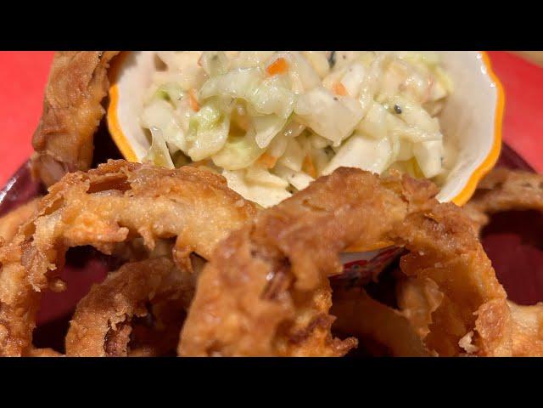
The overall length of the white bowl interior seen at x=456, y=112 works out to 8.5 cm.
